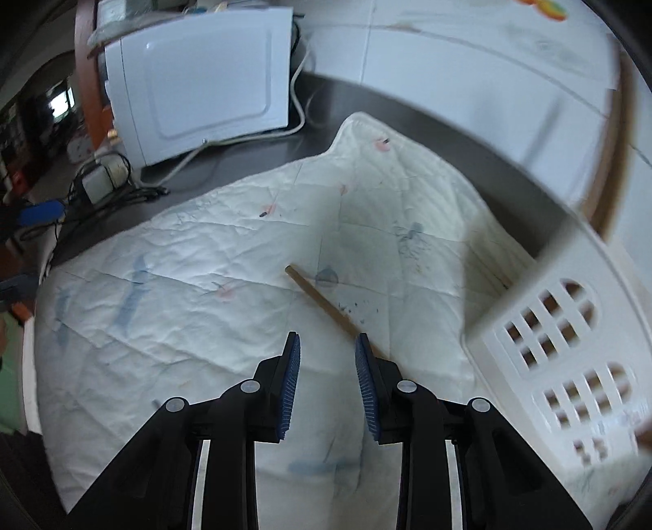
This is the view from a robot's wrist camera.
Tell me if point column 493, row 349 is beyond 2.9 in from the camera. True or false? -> true
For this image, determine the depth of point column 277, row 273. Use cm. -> 21.0 cm
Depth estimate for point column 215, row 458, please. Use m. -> 0.047 m
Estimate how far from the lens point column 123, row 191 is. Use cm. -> 28.4 cm
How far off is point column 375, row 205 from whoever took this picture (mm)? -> 280 mm
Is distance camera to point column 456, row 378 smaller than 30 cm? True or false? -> true
